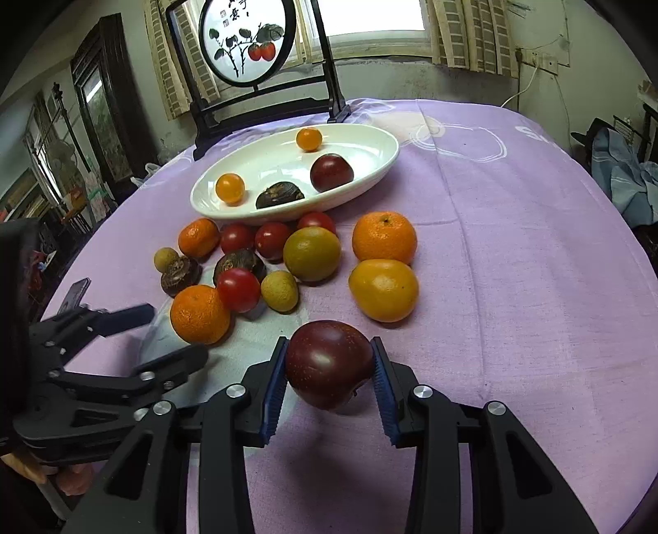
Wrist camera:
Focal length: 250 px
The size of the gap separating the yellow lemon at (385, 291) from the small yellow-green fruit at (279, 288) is 0.037 meters.
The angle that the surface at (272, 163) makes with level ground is 7 degrees.
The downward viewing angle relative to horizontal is 46 degrees.
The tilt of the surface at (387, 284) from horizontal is 18 degrees.
